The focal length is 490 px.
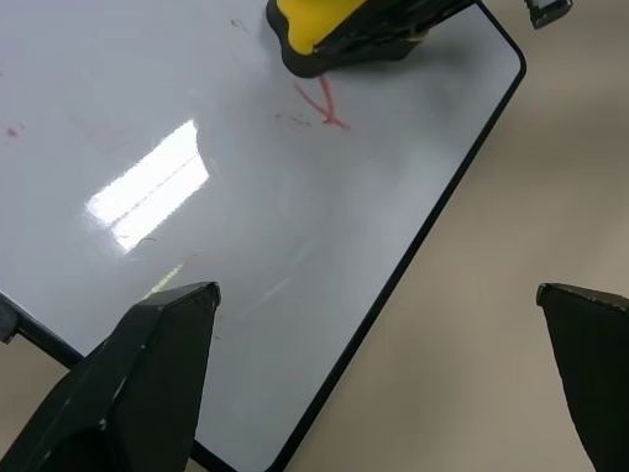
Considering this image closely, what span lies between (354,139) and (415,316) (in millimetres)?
83

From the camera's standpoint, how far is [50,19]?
0.172 meters

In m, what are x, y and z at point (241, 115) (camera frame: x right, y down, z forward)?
(-0.029, -0.047, 0.197)

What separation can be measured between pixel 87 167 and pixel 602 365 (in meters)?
0.156

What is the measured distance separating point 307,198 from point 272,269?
0.113ft

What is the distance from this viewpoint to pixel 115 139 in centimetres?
17.1

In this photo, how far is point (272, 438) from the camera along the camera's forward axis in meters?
0.166

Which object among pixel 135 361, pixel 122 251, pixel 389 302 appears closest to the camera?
pixel 135 361

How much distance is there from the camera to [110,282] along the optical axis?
0.158 m

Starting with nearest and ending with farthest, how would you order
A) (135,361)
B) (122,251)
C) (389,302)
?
(135,361) < (122,251) < (389,302)

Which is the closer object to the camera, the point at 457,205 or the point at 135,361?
the point at 135,361

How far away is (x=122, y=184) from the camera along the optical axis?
0.552 feet

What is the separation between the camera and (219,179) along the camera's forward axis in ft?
0.606

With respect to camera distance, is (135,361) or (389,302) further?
(389,302)

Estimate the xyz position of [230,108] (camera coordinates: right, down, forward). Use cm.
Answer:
(-3.3, -5.0, 19.5)

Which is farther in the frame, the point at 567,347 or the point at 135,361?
the point at 567,347

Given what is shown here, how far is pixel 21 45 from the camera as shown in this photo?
16.6 centimetres

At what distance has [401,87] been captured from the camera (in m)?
0.240

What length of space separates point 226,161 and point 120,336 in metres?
0.125

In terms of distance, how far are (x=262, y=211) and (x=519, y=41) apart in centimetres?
23.2

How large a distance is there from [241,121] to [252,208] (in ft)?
0.117

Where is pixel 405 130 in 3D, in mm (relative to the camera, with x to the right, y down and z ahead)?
(44, -50, 234)

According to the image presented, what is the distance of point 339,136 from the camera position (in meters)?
0.216
